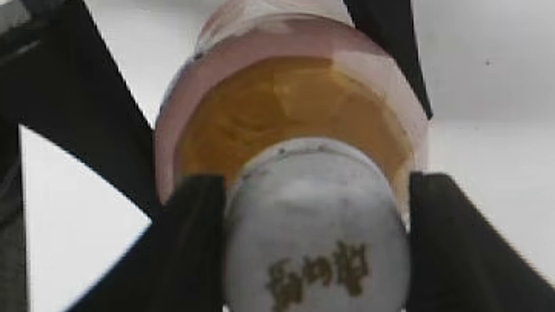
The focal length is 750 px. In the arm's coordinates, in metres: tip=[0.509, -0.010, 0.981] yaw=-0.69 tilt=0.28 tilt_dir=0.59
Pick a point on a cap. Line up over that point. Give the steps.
Cap: pixel (315, 265)
Spot straight below the gripper: (319, 233)
Gap right in the image ≈ -0.001 m
Gap up in the image ≈ 0.002 m
Image right, in the arm's axes = (cos(yaw), sin(yaw)) = (cos(-0.69), sin(-0.69)) = (0.771, -0.637)
Image up, in the arm's axes = (-sin(yaw), cos(yaw)) = (0.637, 0.771)
Move = gap right × image right + gap up × image up = -0.001 × (0.771, -0.637) + 0.002 × (0.637, 0.771) = (0.001, 0.002) m
Target = tip + move = (0.509, -0.010) + (0.001, 0.002) = (0.510, -0.008) m
Distance to move = √(0.001² + 0.002²) = 0.002 m
Lined up already (within 0.02 m)? 0.002 < 0.02, so yes
